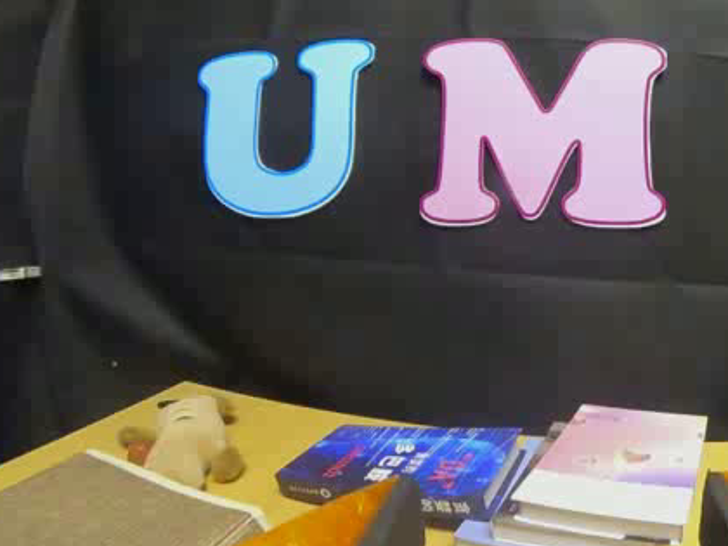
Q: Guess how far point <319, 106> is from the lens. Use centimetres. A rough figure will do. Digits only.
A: 93
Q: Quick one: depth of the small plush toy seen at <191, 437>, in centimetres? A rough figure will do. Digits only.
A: 73
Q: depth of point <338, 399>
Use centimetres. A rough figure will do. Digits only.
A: 102
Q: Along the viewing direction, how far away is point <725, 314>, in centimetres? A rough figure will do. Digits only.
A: 73
